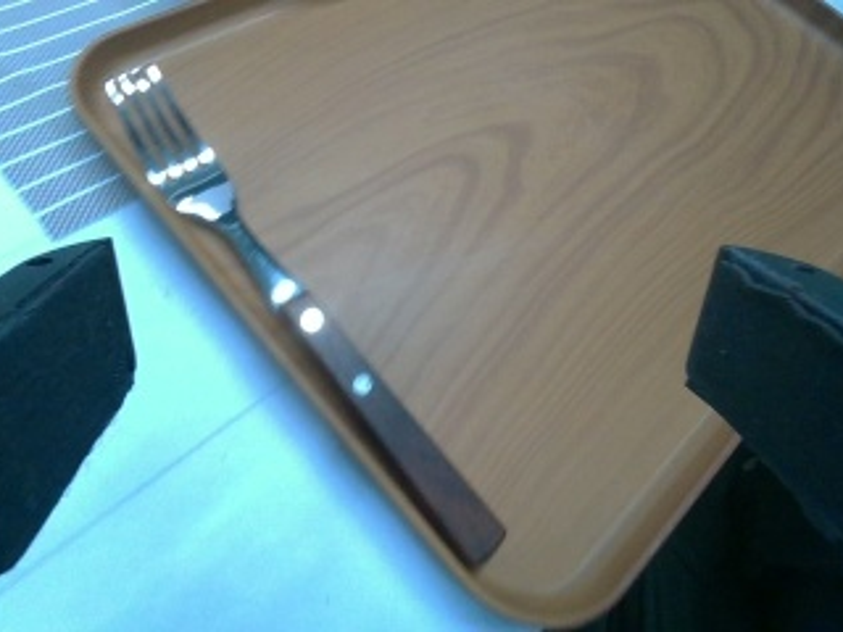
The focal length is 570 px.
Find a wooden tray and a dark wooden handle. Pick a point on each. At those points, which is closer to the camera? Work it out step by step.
Wooden tray: at (504, 159), depth ≈ 24.0 cm
Dark wooden handle: at (454, 509), depth ≈ 17.2 cm
Compare the depths: 17.2 < 24.0
Answer: dark wooden handle
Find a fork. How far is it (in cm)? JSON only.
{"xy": [183, 169], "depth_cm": 20.9}
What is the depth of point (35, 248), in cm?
19.1
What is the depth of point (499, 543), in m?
0.171
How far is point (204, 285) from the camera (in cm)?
19.7
